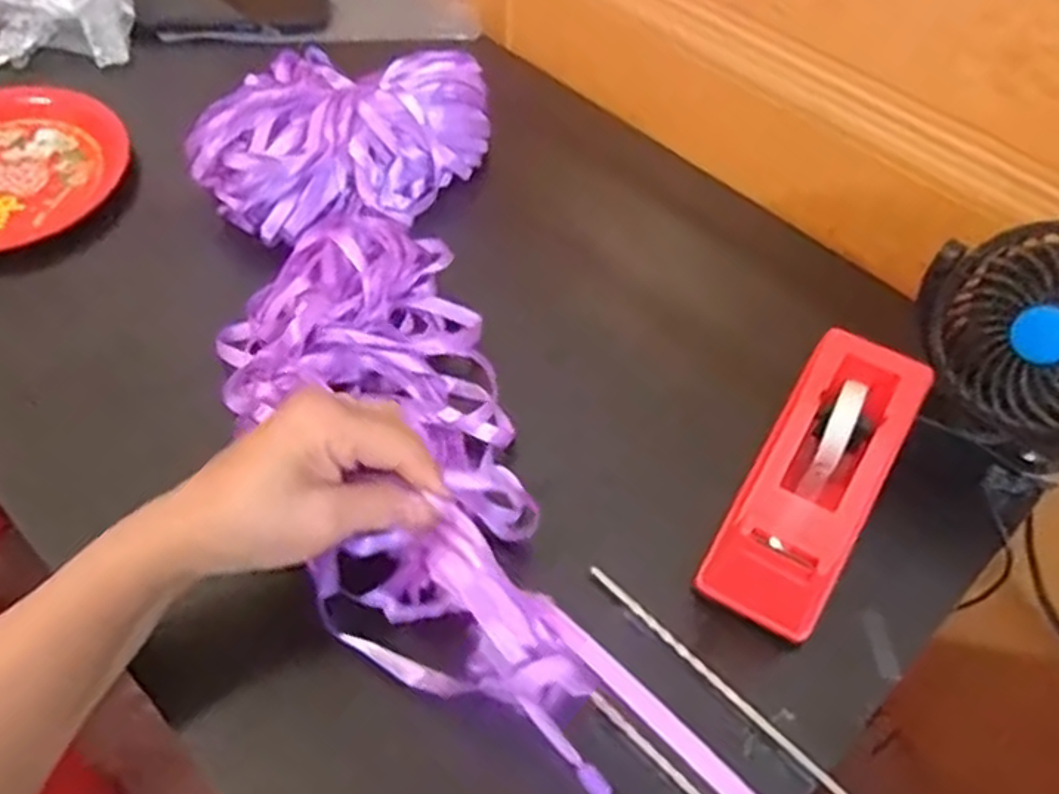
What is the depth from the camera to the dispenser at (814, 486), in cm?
45.7
